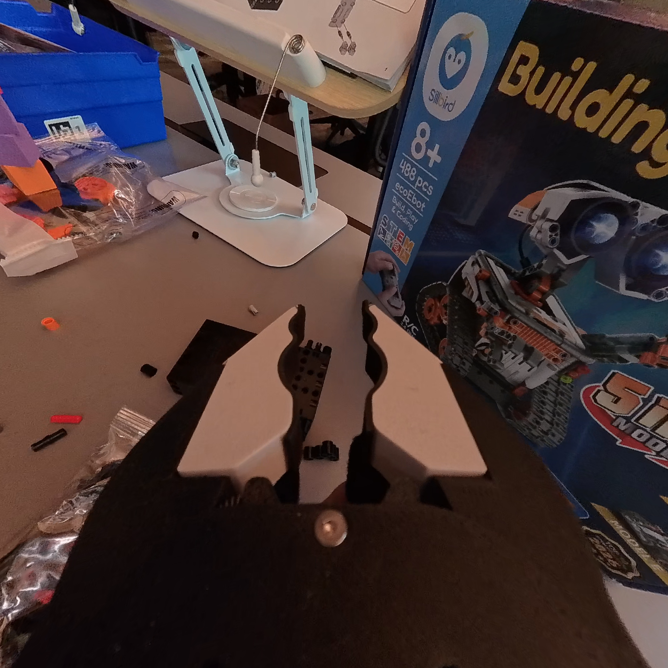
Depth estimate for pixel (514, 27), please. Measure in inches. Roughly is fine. 5
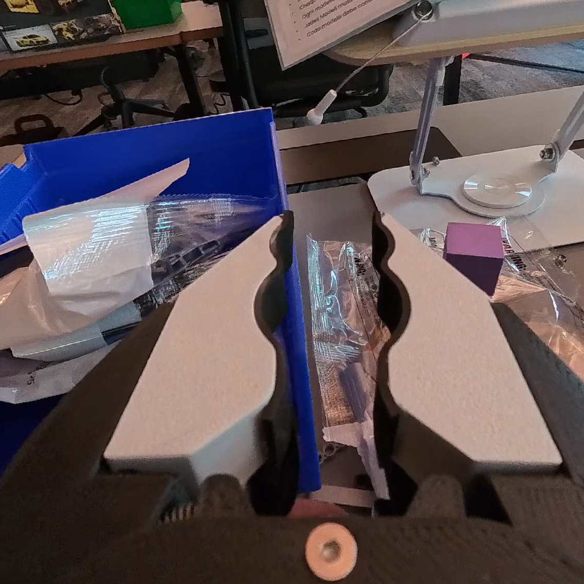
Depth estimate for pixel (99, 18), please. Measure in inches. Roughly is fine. 59
